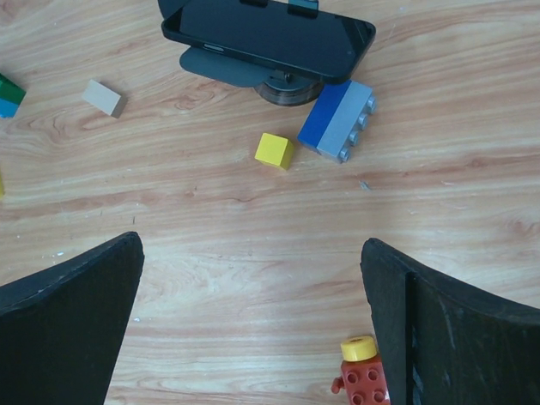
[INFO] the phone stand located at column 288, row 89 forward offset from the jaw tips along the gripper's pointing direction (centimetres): 21
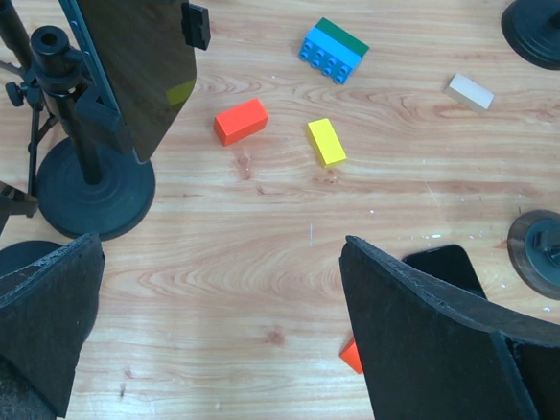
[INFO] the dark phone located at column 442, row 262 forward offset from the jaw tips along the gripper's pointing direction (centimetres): 12
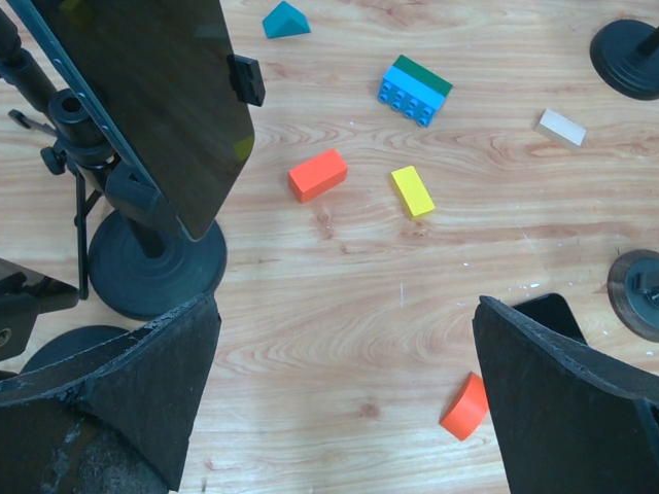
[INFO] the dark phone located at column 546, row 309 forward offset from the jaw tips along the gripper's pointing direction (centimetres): 14
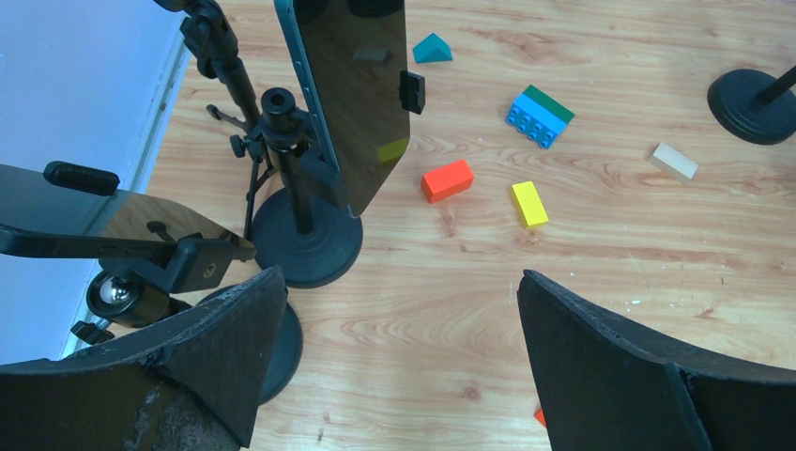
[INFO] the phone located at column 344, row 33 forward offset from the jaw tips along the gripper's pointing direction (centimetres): 8
